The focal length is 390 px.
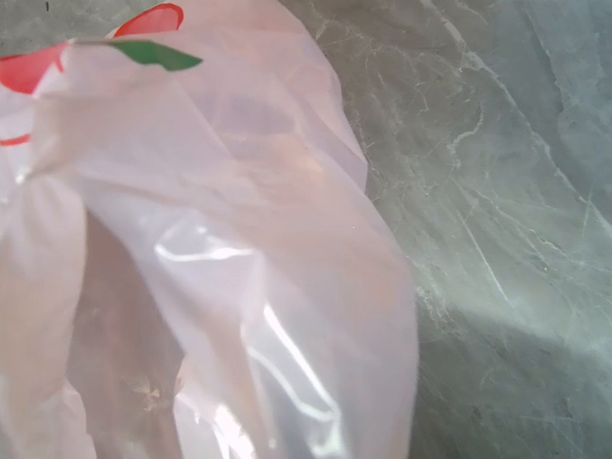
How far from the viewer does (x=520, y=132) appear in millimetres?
273

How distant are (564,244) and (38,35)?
1.739 ft

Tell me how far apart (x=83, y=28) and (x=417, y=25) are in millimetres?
340

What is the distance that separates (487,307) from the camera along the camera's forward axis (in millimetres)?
265

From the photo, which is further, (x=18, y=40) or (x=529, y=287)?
(x=18, y=40)

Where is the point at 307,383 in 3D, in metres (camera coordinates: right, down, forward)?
(0.000, 0.030, 0.087)

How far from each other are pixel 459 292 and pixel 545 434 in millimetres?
90

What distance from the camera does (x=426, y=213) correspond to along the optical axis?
28.4 centimetres

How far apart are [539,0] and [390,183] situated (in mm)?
171

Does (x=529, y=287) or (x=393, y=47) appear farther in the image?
(x=393, y=47)

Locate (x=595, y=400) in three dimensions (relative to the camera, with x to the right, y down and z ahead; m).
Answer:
(0.175, 0.095, 0.243)

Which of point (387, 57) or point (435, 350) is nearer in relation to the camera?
point (435, 350)

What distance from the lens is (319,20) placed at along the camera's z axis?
328 mm

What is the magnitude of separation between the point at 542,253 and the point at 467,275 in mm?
49

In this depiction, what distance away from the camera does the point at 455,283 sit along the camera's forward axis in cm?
27.3

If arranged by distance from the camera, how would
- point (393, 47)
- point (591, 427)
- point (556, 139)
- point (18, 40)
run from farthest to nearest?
point (18, 40) → point (393, 47) → point (556, 139) → point (591, 427)

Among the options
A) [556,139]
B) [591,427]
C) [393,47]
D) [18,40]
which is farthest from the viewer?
[18,40]

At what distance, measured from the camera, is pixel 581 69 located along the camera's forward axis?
267 millimetres

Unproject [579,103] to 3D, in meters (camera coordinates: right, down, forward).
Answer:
(0.191, -0.083, 0.265)

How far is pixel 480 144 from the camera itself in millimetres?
279

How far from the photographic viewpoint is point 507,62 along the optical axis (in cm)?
28.2

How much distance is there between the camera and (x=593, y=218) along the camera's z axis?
0.255 meters

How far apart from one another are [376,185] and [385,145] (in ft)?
0.100
